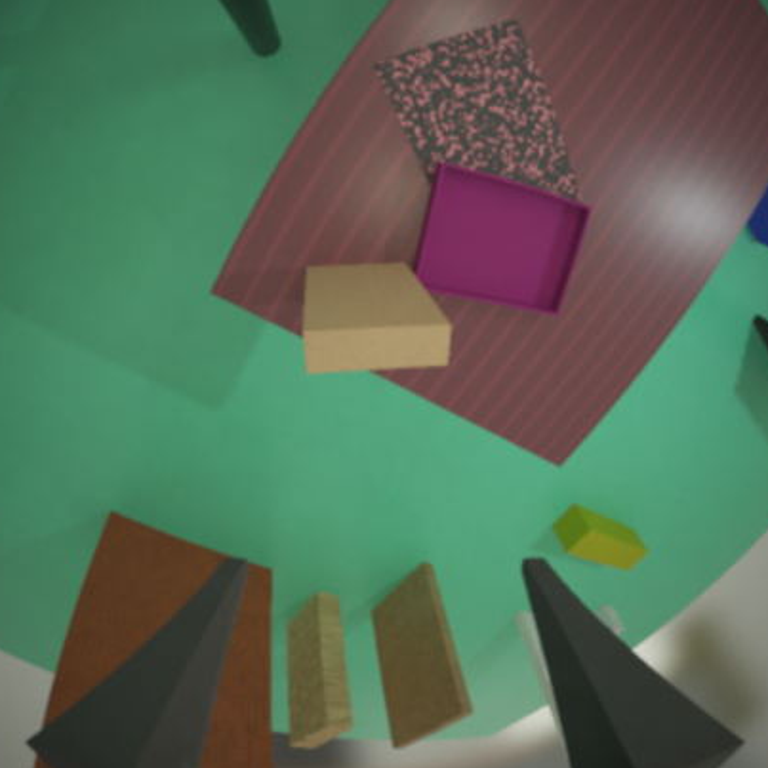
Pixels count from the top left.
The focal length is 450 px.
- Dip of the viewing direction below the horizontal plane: 59°
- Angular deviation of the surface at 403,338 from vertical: 89°
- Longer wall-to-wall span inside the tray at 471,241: 23.9 centimeters
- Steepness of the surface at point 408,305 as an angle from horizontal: 90°
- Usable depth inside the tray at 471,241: 2.5 centimeters
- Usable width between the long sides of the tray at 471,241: 17.7 centimeters
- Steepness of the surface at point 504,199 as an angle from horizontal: 0°
